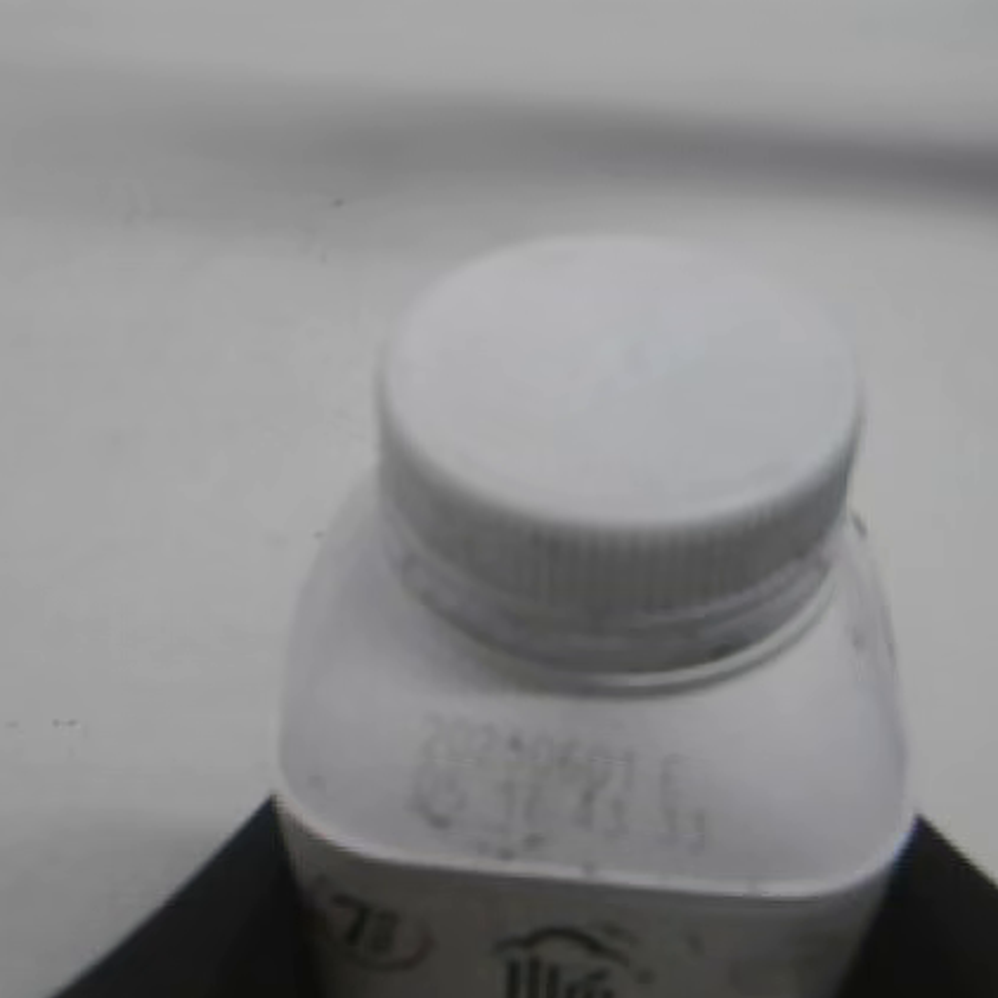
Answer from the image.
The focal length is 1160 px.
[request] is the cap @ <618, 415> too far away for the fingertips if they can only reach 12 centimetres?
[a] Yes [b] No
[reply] b
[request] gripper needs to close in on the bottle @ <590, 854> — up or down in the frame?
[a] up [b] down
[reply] a
